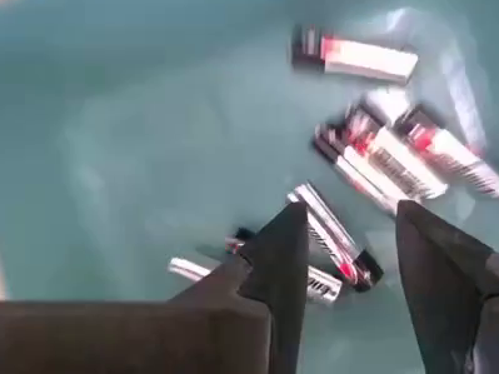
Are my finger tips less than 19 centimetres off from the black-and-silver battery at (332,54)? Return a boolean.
True

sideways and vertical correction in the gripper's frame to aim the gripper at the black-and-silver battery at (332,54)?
0.2 centimetres left, then 3.5 centimetres up

